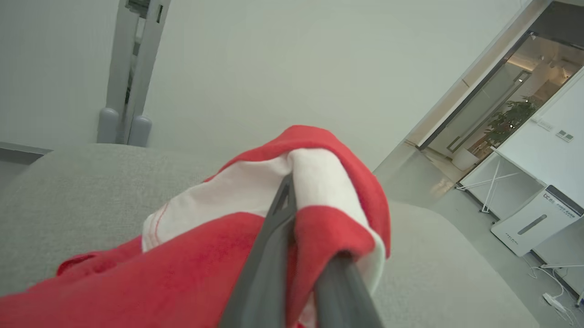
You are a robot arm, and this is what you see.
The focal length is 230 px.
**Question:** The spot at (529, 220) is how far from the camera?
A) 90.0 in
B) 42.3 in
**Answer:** A)

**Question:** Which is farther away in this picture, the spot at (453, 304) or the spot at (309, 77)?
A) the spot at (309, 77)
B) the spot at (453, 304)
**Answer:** A)

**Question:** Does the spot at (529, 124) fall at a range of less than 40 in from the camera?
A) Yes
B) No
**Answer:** B)

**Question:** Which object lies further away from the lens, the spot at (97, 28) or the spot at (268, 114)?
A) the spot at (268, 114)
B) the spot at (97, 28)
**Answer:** A)

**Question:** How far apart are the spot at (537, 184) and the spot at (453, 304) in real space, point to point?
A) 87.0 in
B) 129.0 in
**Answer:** B)

